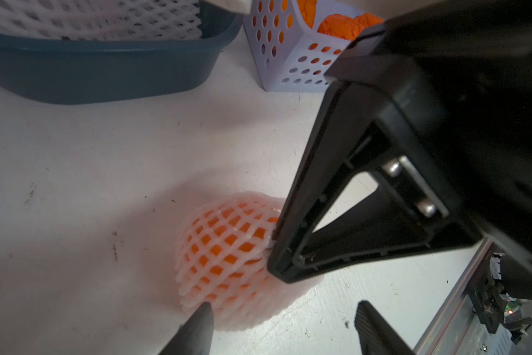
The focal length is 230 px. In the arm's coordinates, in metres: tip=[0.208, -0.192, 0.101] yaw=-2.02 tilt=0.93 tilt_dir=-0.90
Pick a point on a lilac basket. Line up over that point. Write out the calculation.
Lilac basket: pixel (282, 65)
Going straight down, the gripper lands at: (262, 308)
Gap right in the picture ≈ 0.023 m
Gap up in the picture ≈ 0.175 m
Picture right, in the arm's axes = (cos(yaw), sin(yaw)) = (cos(-2.02), sin(-2.02)) = (-0.434, -0.901)
Picture up, in the arm's axes = (-sin(yaw), cos(yaw)) = (0.901, -0.434)
Move = gap right * picture right + gap up * picture up = 0.023 * (-0.434, -0.901) + 0.175 * (0.901, -0.434) = (0.148, -0.097) m
Target = tip + move = (0.208, -0.192) + (0.148, -0.097) = (0.356, -0.289) m
Length of the move = sqrt(0.148^2 + (-0.097)^2) = 0.177 m
Lined up before the move (within 0.02 m)? 0.177 >= 0.02, so no
